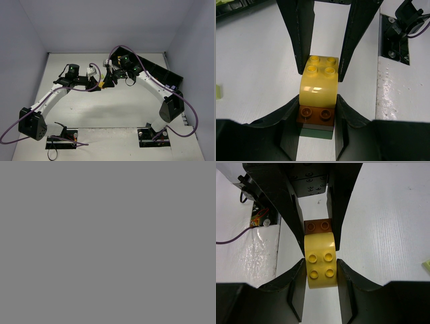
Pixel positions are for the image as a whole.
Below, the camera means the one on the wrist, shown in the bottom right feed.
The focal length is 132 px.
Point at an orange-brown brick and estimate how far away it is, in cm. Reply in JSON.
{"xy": [317, 226], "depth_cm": 14.8}
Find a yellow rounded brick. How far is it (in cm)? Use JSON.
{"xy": [320, 267], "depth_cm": 13.4}
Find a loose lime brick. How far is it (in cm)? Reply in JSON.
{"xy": [427, 264], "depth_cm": 29.7}
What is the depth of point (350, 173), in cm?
10.0
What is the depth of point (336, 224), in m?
0.142
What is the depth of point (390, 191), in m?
0.385
